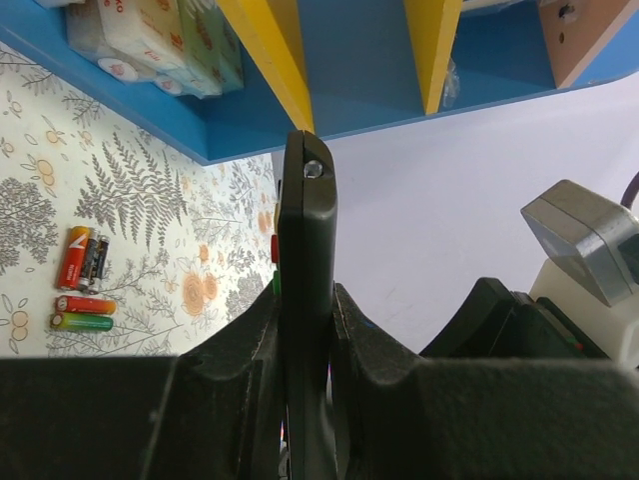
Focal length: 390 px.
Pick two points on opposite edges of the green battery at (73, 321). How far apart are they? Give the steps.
Actual span ≈ 4.1 cm
Endpoints: (51, 320), (113, 323)
Span in pixels = √((113 - 51)² + (323 - 320)²) = 62 px
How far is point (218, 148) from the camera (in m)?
0.463
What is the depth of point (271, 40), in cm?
29.3
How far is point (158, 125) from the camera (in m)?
0.364
